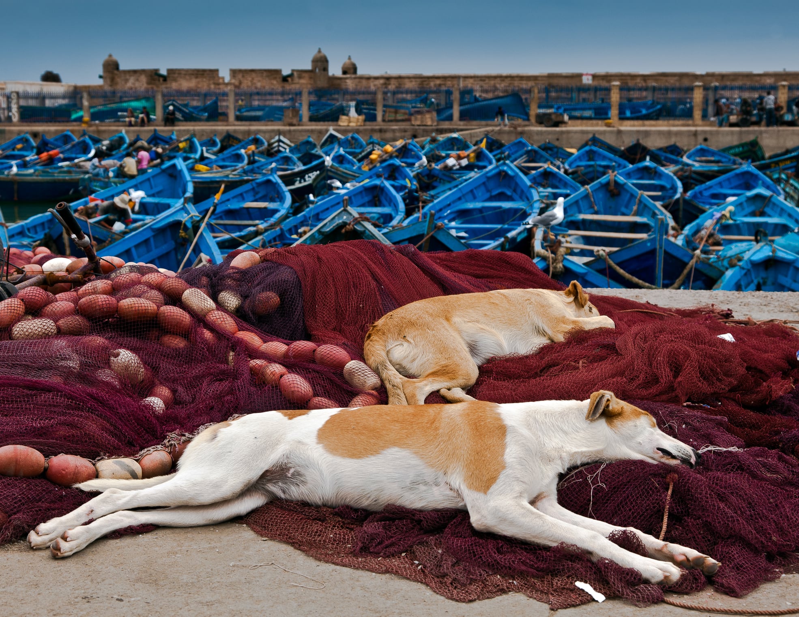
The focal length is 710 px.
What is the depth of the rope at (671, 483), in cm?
335.4
